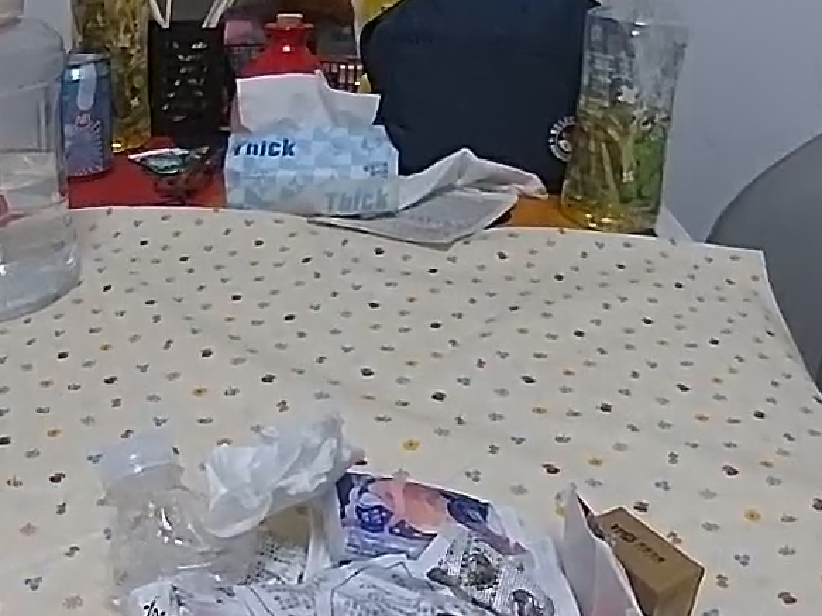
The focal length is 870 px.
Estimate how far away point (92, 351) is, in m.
0.450
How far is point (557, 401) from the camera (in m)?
0.461
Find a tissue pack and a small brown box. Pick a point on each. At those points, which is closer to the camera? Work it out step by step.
Tissue pack: pixel (296, 172), depth ≈ 63.5 cm
Small brown box: pixel (664, 580), depth ≈ 29.8 cm
Compare the depths: 29.8 < 63.5
Closer: small brown box
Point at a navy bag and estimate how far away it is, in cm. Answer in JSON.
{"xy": [468, 65], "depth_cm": 72.5}
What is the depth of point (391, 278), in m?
0.576
